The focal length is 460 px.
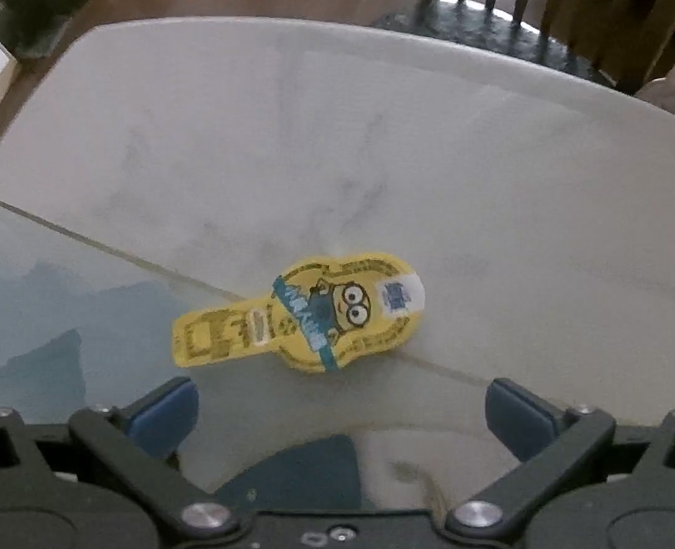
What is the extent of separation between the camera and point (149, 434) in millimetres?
97

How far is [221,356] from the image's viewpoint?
0.207m

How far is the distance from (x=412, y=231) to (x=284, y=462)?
12.5 cm

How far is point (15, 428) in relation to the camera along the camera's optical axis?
0.070 m

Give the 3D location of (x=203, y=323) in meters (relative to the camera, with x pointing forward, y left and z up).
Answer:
(0.213, 0.064, -0.023)

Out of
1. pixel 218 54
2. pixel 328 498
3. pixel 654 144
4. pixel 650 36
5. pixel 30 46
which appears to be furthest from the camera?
pixel 30 46

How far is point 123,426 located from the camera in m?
0.088

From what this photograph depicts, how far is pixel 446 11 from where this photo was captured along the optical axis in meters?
0.678

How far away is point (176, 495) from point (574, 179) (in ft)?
0.761

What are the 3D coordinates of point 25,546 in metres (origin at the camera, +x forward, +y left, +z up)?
(0.042, 0.040, -0.035)

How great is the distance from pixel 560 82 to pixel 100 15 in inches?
78.31

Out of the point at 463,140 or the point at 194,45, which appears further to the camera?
the point at 194,45

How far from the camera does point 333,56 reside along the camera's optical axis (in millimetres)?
266

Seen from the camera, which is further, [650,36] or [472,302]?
[650,36]

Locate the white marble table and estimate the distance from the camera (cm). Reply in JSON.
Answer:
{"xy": [479, 150], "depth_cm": 23.1}

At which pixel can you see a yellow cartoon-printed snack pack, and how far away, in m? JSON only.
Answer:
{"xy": [298, 318], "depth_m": 0.208}

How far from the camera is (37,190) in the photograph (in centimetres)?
27.7

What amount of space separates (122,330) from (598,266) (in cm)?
25.0

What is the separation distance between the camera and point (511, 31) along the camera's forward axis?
638 millimetres
